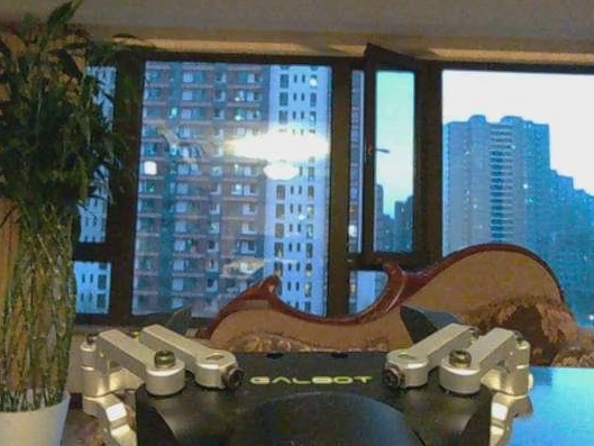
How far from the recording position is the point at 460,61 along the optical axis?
285.7 cm

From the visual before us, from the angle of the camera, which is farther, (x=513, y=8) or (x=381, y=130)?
(x=381, y=130)

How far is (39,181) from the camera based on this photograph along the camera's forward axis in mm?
1726

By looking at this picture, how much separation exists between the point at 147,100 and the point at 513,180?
2.376 metres

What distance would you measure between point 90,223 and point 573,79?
126.13 inches

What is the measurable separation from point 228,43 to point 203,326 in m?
1.734

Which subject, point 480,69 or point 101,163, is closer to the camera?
point 101,163

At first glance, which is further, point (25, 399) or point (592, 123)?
point (592, 123)

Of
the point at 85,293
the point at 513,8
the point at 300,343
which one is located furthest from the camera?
the point at 85,293

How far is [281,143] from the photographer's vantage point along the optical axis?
9.151 feet

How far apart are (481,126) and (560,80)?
627 millimetres

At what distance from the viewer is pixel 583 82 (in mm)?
2942

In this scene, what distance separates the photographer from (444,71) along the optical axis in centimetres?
285.1

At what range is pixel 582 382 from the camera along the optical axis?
0.809 meters

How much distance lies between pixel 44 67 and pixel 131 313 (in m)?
1.477

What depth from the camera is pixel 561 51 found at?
277.3cm

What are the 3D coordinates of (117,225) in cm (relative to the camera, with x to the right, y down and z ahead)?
(-111.0, 1.3, 267.6)

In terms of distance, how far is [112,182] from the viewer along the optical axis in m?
2.600

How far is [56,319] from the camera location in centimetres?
183.6

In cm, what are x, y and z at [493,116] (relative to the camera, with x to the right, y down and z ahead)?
(125.8, -68.7, 287.8)

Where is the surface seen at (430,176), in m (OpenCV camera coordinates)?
(0.834, -0.291, 2.813)

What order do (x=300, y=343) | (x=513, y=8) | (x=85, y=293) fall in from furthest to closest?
1. (x=85, y=293)
2. (x=513, y=8)
3. (x=300, y=343)

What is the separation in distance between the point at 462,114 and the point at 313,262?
1339 millimetres
